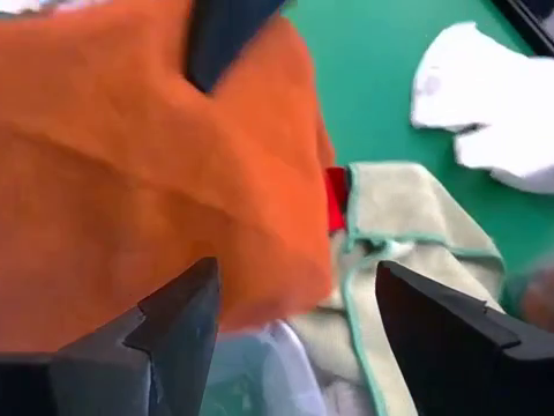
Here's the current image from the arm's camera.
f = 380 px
Prompt: At what distance from the camera does the orange towel located at (x=99, y=184) appear? In cm, please. Answer in a sentence.
Response: Looking through the camera, the orange towel located at (x=99, y=184) is about 11.2 cm away.

Prompt: Work out whether the spot at (x=186, y=249) or the pale green towel located at (x=412, y=231) is the more distant one. Answer in a sentence.
Response: For the spot at (x=186, y=249) versus the pale green towel located at (x=412, y=231), the deeper object is the pale green towel located at (x=412, y=231).

Prompt: i need the depth for the spot at (x=166, y=164)
In cm, please. Answer in a sentence.
Response: In camera coordinates, the spot at (x=166, y=164) has a depth of 11.5 cm.

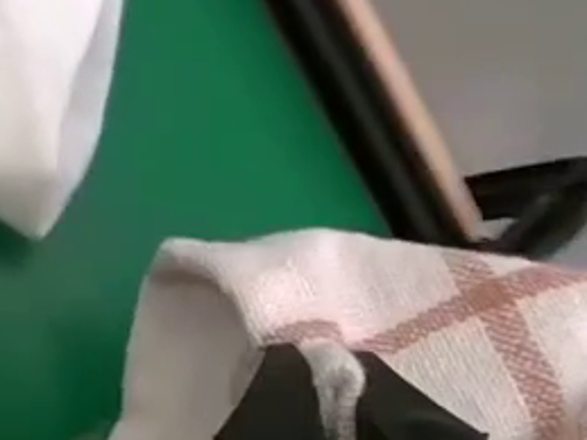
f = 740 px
Prompt: At what distance from the camera does the spot at (x=121, y=246) appear? In cm, please. Answer in a sentence.
Response: Looking through the camera, the spot at (x=121, y=246) is about 24.6 cm away.

Prompt: Work out whether the spot at (x=21, y=162) or the spot at (x=218, y=191) is the more distant one. Answer in a sentence.
Response: For the spot at (x=21, y=162) versus the spot at (x=218, y=191), the deeper object is the spot at (x=218, y=191).

Prompt: i need the depth for the spot at (x=288, y=178)
In cm, please. Answer in a sentence.
Response: In camera coordinates, the spot at (x=288, y=178) has a depth of 28.0 cm.

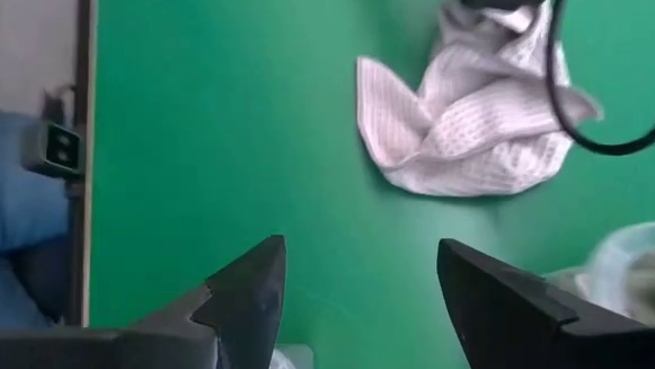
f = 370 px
Prompt: At what distance from the camera does the grey towel located at (x=472, y=113) appear? In cm, please. Answer in a sentence.
Response: Looking through the camera, the grey towel located at (x=472, y=113) is about 32.8 cm away.

Prompt: Work out whether the spot at (x=26, y=242) or the spot at (x=251, y=194) is the more distant one. Answer in a sentence.
Response: For the spot at (x=26, y=242) versus the spot at (x=251, y=194), the deeper object is the spot at (x=26, y=242).

Prompt: i need the depth for the spot at (x=135, y=151)
In cm, please. Answer in a sentence.
Response: In camera coordinates, the spot at (x=135, y=151) has a depth of 38.2 cm.

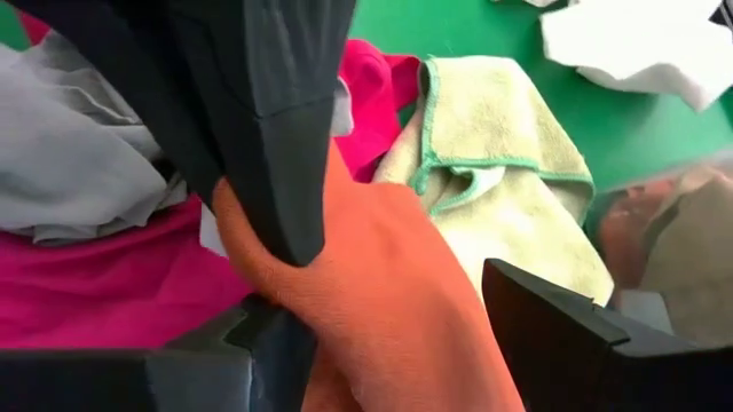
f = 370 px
Prompt: At what distance from the camera does the spot at (x=372, y=28) appear? In cm, please. Answer in a sentence.
Response: Looking through the camera, the spot at (x=372, y=28) is about 27.9 cm away.

Prompt: Work out whether the orange cloth located at (x=389, y=285) or the spot at (x=674, y=49) is the more distant one. Answer in a sentence.
Response: For the orange cloth located at (x=389, y=285) versus the spot at (x=674, y=49), the deeper object is the spot at (x=674, y=49).

Prompt: i need the depth for the spot at (x=450, y=78)
In cm, please. Answer in a sentence.
Response: In camera coordinates, the spot at (x=450, y=78) has a depth of 24.4 cm.

